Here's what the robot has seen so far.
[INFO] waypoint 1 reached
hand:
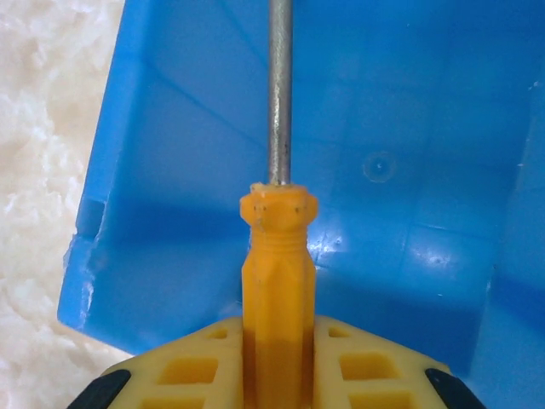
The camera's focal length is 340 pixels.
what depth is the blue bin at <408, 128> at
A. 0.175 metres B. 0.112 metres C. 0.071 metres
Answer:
A
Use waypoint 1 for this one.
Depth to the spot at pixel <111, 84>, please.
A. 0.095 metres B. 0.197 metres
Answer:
A
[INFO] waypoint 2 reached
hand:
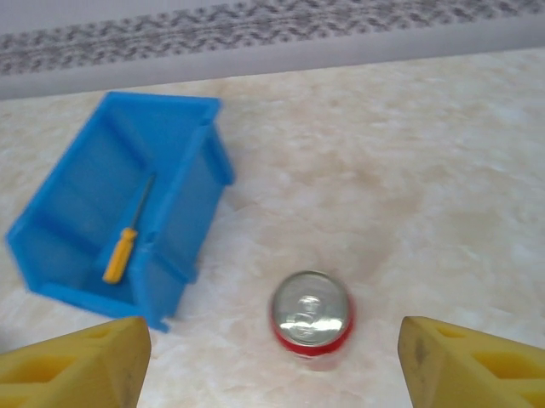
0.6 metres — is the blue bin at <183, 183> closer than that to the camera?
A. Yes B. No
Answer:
A
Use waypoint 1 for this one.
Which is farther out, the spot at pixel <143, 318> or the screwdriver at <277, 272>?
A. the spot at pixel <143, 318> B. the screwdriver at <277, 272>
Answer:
A
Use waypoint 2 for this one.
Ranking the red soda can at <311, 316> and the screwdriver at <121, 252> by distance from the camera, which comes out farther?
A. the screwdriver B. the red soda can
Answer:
A
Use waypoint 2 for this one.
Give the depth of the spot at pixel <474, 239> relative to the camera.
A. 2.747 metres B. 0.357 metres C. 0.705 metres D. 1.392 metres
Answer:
B
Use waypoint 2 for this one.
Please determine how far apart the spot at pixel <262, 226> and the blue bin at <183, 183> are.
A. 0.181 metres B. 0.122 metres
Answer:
B
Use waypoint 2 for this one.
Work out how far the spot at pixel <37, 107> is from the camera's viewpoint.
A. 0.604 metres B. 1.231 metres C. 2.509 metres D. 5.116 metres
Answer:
A
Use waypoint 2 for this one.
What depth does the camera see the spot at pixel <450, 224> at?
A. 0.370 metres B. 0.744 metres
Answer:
A
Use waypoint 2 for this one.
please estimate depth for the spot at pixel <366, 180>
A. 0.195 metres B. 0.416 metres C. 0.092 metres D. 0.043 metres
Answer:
B
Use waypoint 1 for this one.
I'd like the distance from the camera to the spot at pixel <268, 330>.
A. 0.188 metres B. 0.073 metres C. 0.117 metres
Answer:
B
